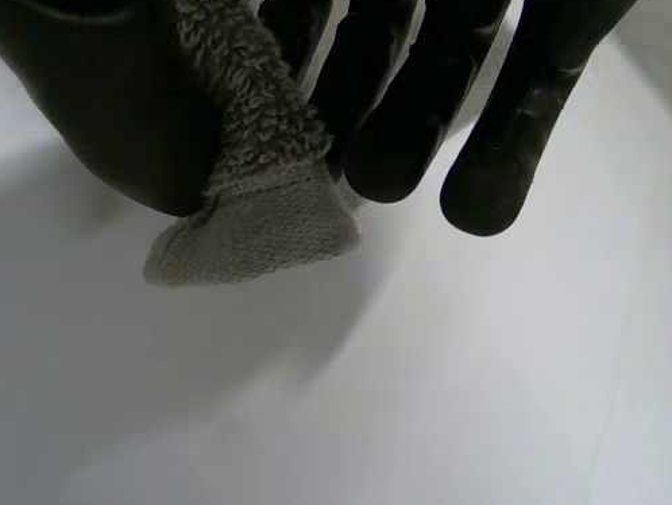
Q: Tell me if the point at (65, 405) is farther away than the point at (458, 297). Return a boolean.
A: False
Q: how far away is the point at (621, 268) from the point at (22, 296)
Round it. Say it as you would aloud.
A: Thirty-nine centimetres
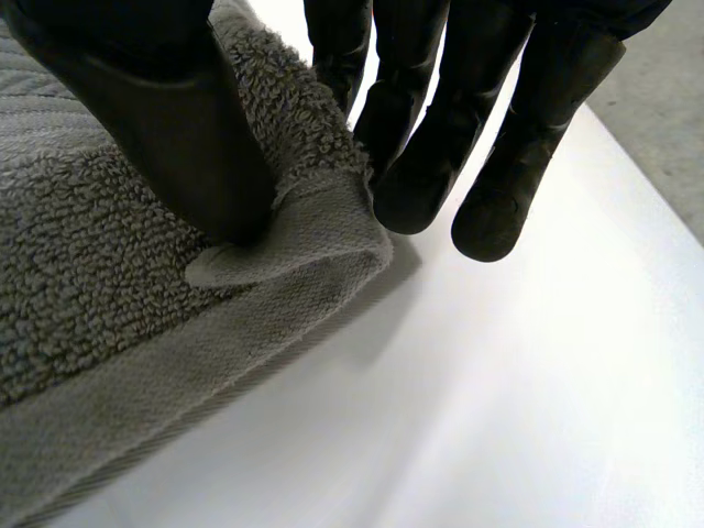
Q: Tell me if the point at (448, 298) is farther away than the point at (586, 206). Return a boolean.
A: False
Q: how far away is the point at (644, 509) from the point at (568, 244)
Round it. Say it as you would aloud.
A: Eighteen centimetres
